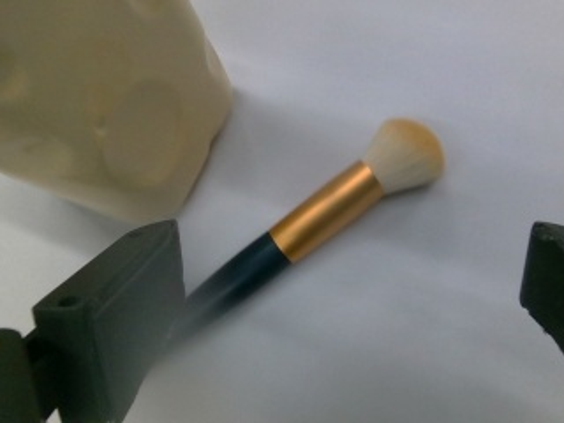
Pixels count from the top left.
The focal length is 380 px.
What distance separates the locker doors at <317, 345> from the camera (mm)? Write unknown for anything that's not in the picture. unknown
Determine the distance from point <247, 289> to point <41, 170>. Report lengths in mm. About 79 mm.
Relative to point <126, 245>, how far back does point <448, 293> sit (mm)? 62 mm more distance.
